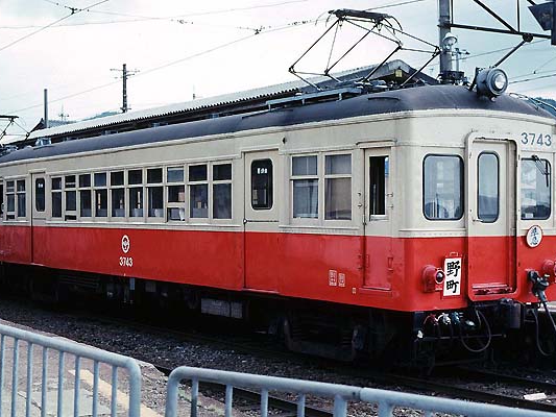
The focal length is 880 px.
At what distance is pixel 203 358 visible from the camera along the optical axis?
38.6 ft

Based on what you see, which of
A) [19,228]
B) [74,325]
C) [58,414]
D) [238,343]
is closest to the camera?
[58,414]

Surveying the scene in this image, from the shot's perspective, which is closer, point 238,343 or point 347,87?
point 347,87

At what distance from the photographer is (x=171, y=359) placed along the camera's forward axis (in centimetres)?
1182

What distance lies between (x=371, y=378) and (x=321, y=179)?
2.36m

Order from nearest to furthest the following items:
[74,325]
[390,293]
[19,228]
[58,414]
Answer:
[58,414]
[390,293]
[74,325]
[19,228]

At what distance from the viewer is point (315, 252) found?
1031 cm

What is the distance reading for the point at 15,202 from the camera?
1825cm

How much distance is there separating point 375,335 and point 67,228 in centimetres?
785

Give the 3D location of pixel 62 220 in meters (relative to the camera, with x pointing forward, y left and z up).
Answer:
(16.17, 3.97, -0.22)

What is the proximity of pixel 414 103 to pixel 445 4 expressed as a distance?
616 centimetres

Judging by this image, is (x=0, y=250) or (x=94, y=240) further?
(x=0, y=250)

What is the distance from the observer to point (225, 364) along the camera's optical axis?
11.3 m

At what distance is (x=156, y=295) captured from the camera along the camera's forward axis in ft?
46.1

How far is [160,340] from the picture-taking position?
525 inches

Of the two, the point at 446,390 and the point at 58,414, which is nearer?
the point at 58,414

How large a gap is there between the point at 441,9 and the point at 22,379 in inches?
447

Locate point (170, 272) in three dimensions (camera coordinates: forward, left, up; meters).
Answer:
(13.09, 1.60, -0.96)

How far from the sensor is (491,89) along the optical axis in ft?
32.5

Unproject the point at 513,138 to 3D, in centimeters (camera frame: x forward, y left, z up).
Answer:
(1008, -271, 81)

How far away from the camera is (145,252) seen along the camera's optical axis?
13600 millimetres

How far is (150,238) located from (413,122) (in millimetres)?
5502

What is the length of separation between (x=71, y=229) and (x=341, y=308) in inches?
281
